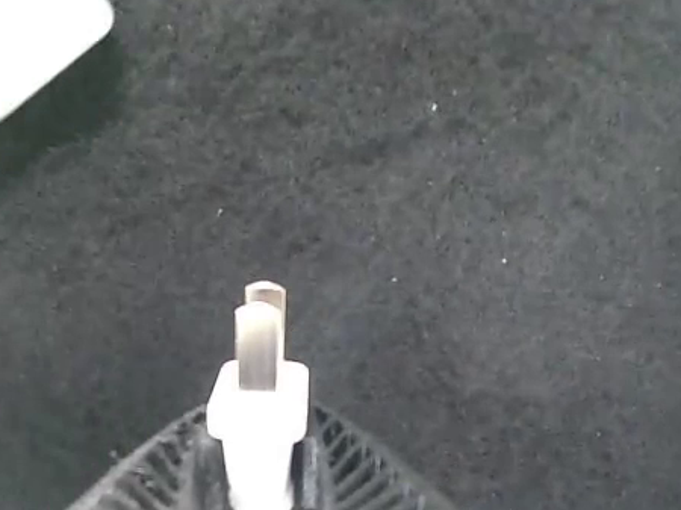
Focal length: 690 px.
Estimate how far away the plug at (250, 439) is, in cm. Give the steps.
True size ≈ 1.4 cm
Endpoints: (217, 439), (301, 439)
Size in the image = 301 - 217 = 84 px
Distance from the camera = focal length * true size / size in the image = 690 * 1.4 / 84 = 11.5 cm
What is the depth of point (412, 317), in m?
0.156
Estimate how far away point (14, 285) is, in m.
0.154
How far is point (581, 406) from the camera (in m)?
0.158
